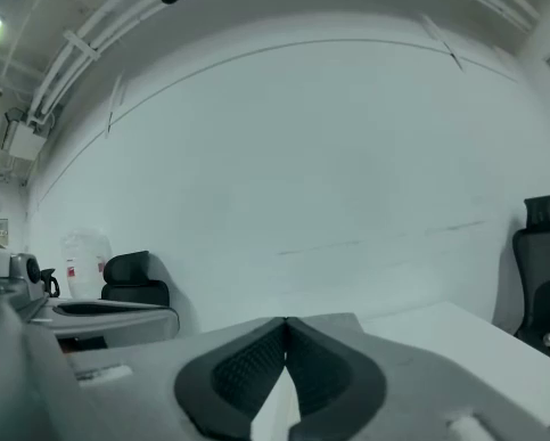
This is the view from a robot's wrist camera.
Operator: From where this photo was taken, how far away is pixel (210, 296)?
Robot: 0.724 m
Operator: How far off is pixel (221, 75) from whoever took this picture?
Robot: 0.808 m
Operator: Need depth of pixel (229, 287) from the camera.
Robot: 0.710 m
